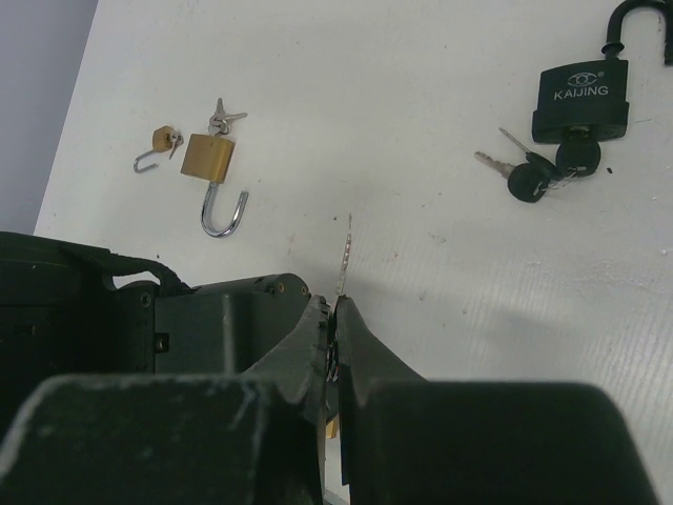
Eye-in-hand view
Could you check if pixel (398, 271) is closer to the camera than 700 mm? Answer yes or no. yes
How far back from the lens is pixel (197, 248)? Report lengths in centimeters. 48.3 cm
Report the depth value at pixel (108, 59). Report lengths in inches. 25.7 in
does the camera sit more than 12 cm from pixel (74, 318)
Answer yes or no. yes
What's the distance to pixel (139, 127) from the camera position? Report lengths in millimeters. 581 mm
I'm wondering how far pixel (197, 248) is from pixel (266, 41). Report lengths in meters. 0.255 m
